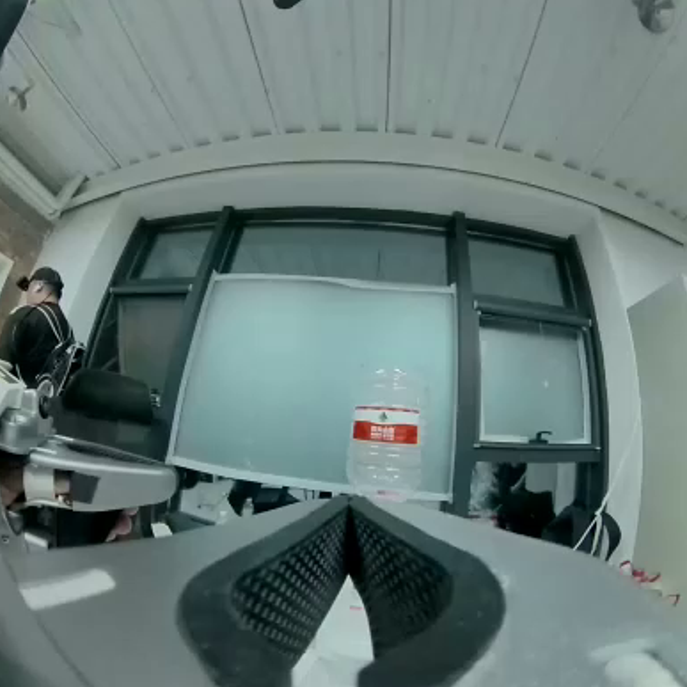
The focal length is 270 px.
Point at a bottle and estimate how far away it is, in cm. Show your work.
Location: (387, 437)
Endpoints: (353, 432), (422, 436)
Size in pixels = √((422 − 353)² + (436 − 432)²) = 69 px
True size ≈ 19.8 cm
Distance = focal length × true size ÷ size in pixels = 270 × 19.8 ÷ 69 = 77.5 cm
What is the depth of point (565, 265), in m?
1.57
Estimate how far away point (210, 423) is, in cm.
141.9
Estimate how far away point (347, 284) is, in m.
1.57
